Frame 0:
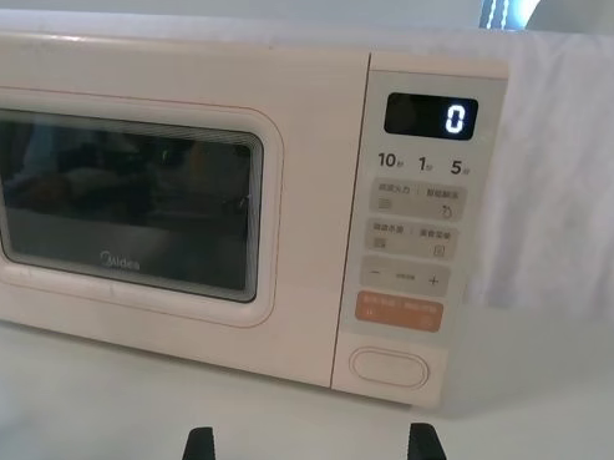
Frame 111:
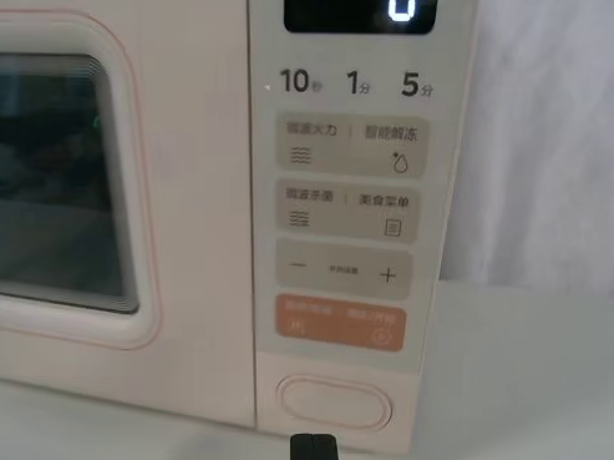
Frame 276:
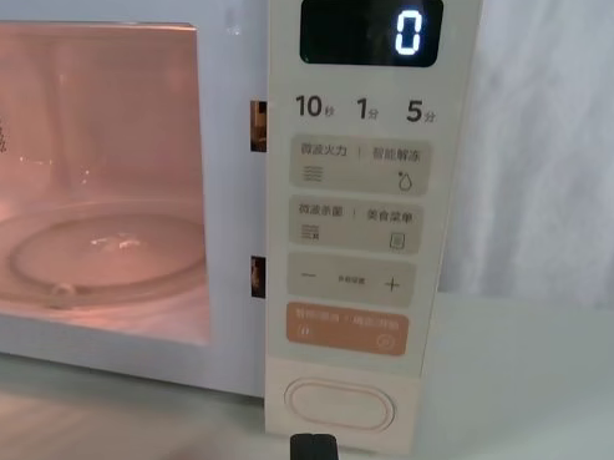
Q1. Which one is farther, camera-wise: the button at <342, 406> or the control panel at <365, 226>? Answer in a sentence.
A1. Of the two, the button at <342, 406> and the control panel at <365, 226>, the farther is the button.

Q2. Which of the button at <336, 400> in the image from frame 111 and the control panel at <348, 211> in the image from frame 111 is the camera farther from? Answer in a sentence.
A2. Measured from the camera, the farther of the button at <336, 400> in the image from frame 111 and the control panel at <348, 211> in the image from frame 111 is the button.

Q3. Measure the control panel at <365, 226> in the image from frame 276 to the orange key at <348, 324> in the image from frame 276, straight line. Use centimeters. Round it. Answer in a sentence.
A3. The Euclidean distance from the control panel at <365, 226> in the image from frame 276 to the orange key at <348, 324> in the image from frame 276 measures 5 cm.

